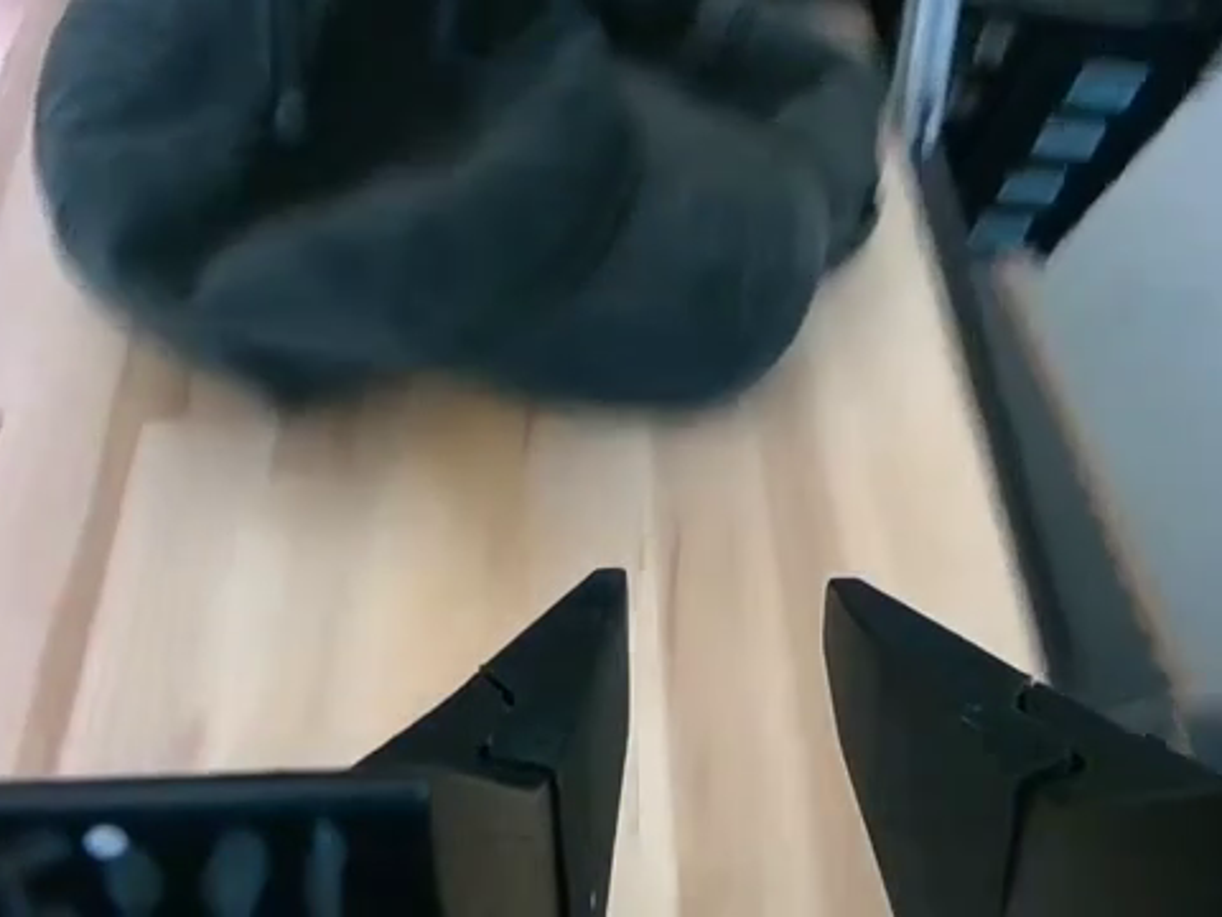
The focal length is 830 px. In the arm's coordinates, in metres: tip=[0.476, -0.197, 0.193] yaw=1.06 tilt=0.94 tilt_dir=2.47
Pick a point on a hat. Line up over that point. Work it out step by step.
Hat: pixel (454, 207)
Going straight down, the gripper lands at: (570, 841)
Offset right in the image ≈ -0.060 m
Offset up in the image ≈ 0.167 m
Image right, in the arm's axes = (cos(yaw), sin(yaw)) = (cos(1.06), sin(1.06)) = (0.489, 0.872)
Image up, in the arm's axes = (-sin(yaw), cos(yaw)) = (-0.872, 0.489)
Move = offset right × image right + offset up × image up = -0.060 × (0.489, 0.872) + 0.167 × (-0.872, 0.489) = (-0.175, 0.029) m
Target = tip + move = (0.476, -0.197) + (-0.175, 0.029) = (0.301, -0.168) m
Length of the move = √((-0.175)² + 0.029²) = 0.177 m
Lined up before the move (within 0.02 m)? 0.177 ≥ 0.02, so no
